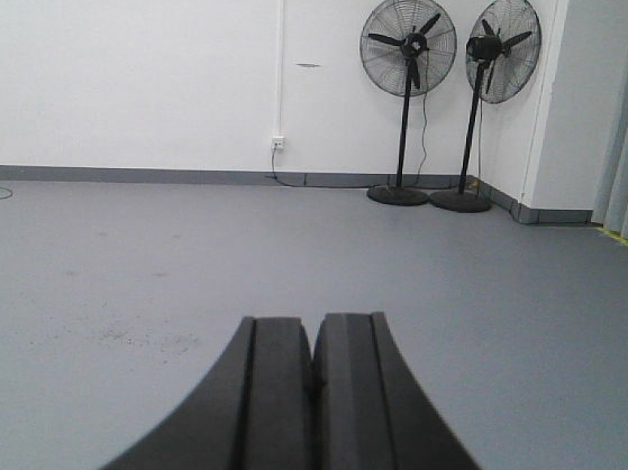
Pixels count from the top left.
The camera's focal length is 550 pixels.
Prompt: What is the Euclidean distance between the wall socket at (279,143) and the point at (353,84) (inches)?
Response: 22.5 in

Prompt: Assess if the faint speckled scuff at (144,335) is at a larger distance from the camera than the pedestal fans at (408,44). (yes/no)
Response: no

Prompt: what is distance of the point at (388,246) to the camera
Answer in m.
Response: 2.675 m

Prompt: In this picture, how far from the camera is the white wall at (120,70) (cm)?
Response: 315.9 cm

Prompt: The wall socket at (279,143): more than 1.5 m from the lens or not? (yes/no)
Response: yes

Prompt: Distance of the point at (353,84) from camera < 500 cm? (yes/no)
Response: yes

